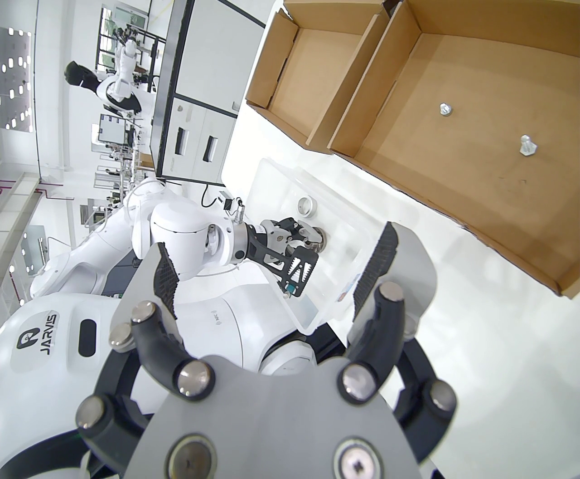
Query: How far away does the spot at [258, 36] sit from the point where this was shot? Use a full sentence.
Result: The depth of the spot at [258, 36] is 82.1 centimetres.
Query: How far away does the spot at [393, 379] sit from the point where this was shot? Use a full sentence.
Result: The depth of the spot at [393, 379] is 31.8 centimetres.
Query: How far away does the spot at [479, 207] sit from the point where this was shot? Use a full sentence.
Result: The depth of the spot at [479, 207] is 24.3 centimetres.
